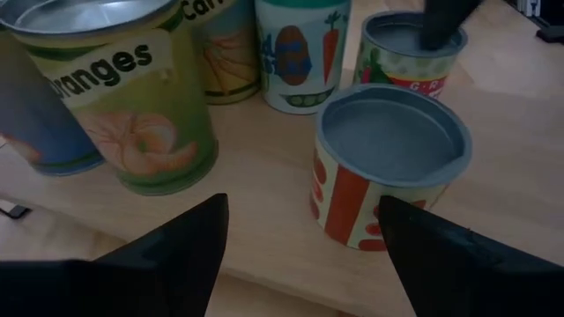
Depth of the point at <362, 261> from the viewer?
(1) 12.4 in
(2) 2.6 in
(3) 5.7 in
3
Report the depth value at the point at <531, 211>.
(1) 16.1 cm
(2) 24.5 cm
1
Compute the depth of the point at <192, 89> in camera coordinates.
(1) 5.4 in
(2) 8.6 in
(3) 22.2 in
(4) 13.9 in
1
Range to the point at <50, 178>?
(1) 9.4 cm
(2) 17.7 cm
2
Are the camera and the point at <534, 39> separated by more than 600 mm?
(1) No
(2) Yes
1
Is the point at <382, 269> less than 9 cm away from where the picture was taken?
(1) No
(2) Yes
1
